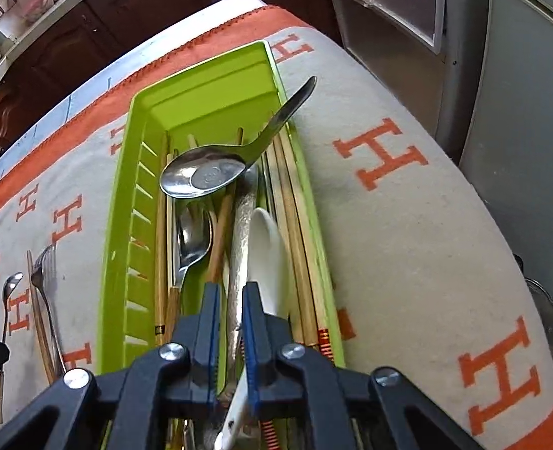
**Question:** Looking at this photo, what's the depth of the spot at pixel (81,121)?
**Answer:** 32.3cm

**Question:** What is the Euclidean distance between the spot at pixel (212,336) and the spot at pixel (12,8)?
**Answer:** 149.7cm

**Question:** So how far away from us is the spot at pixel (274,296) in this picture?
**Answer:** 13.9cm

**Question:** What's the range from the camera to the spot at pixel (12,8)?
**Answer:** 66.3cm

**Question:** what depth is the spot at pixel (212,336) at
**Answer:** 9.1cm

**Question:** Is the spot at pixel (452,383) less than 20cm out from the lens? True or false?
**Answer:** True

